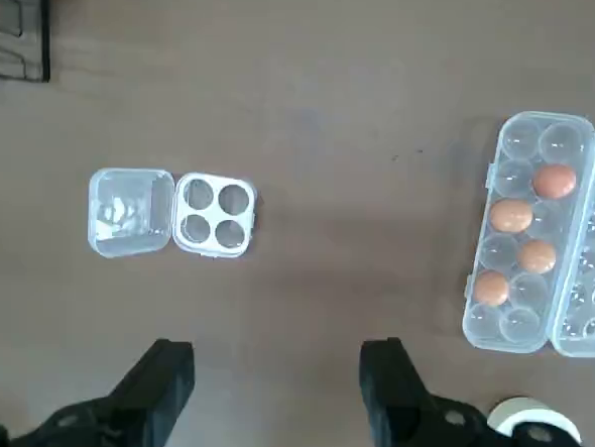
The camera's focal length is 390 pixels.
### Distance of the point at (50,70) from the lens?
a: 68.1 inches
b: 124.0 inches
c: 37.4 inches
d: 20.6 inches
d

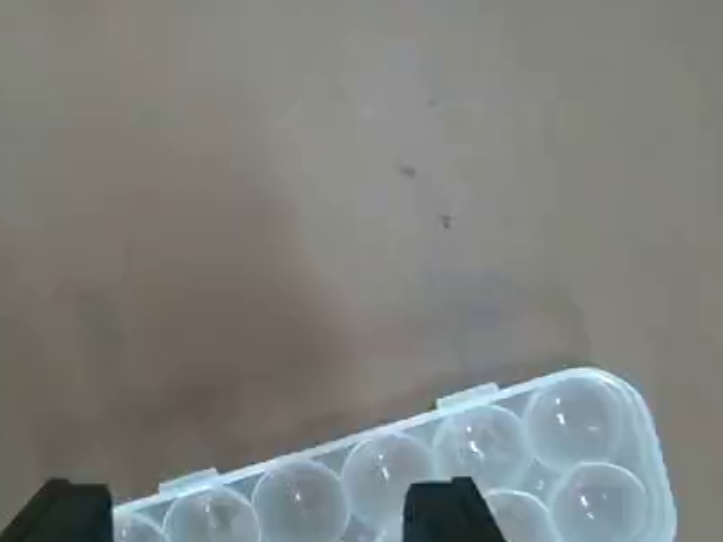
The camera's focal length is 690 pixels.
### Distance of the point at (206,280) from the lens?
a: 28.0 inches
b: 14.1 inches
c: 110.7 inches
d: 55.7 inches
b

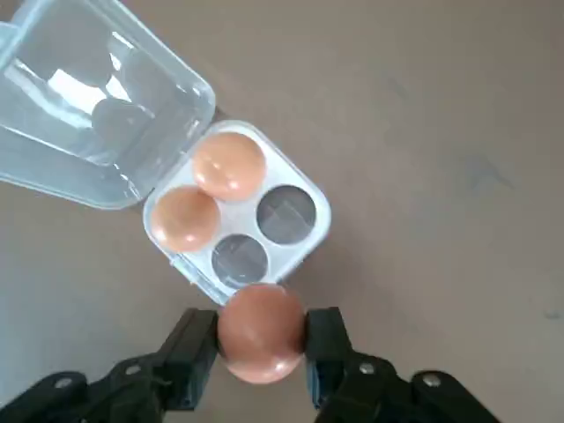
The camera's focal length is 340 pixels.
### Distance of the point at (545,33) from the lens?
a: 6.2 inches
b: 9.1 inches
b

